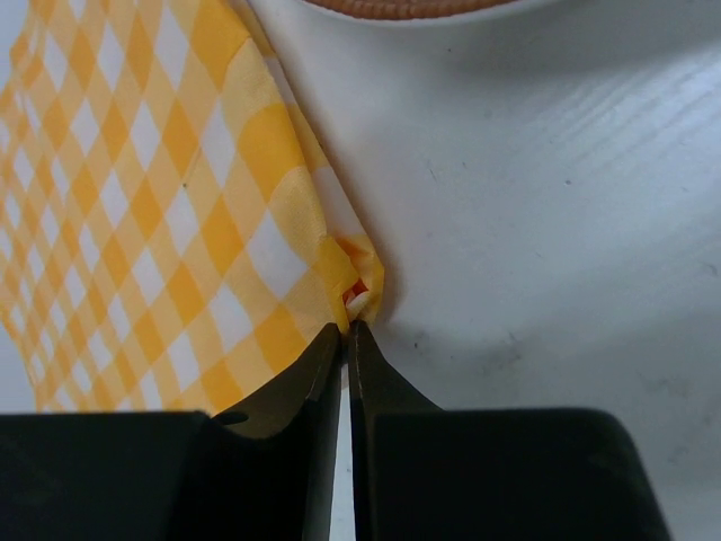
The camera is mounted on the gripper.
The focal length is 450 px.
Question: Not the pixel distance, the real one: how far is the surface at (275,298) from the surface at (228,343)?
Answer: 46 millimetres

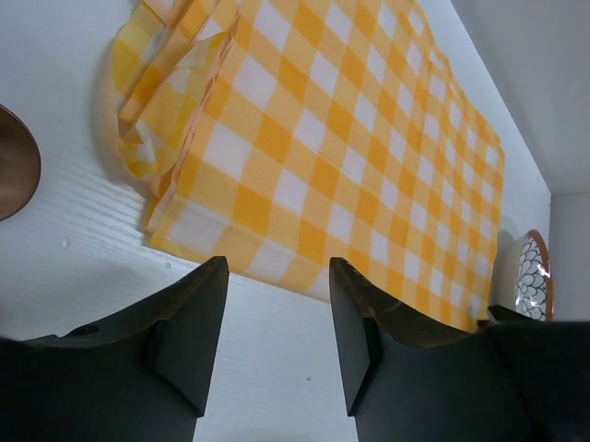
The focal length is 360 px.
Question: Not the pixel distance, the real one: how far is the surface at (397,213) from the surface at (328,422)?
Answer: 181 millimetres

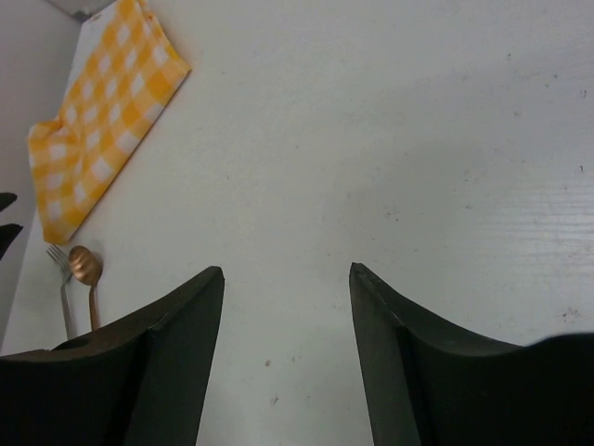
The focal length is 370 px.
Question: Not the pixel distance, the real one: how far is the surface at (456,359) from the surface at (460,45)?
Answer: 258 millimetres

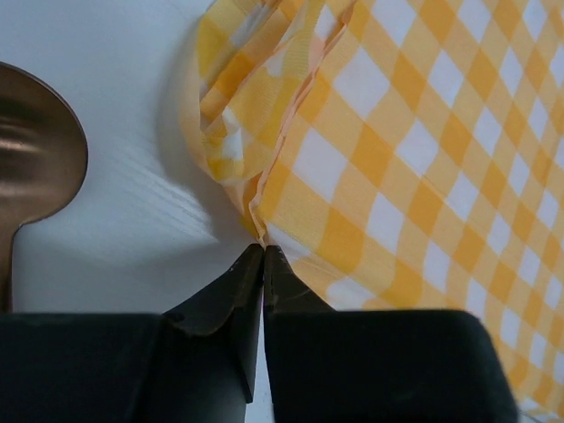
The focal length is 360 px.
Question: Not the pixel distance, the real one: how far is the surface at (476,8) from the surface at (508,78)?
Answer: 56 millimetres

